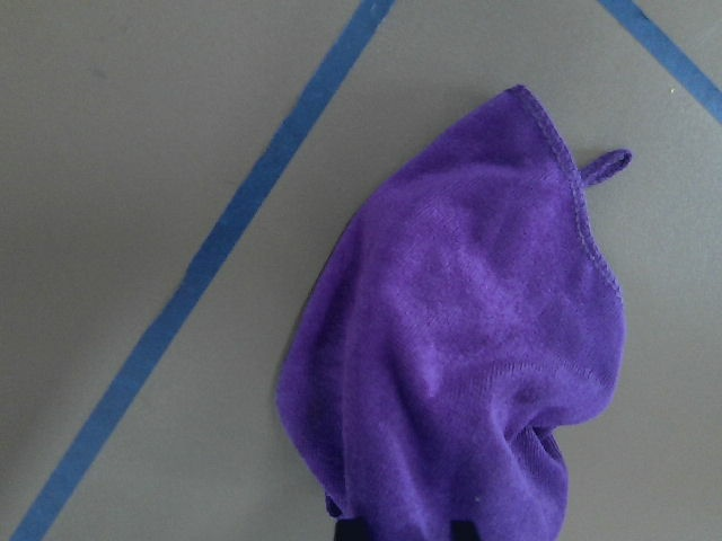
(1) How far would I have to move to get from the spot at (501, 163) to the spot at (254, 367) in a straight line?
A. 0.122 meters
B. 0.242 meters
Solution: A
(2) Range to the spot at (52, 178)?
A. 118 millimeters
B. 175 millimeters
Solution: B
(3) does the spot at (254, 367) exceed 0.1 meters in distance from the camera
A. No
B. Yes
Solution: B
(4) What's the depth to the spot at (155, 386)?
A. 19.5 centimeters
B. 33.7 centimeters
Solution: A
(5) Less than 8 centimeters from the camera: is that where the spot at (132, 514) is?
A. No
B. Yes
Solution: A
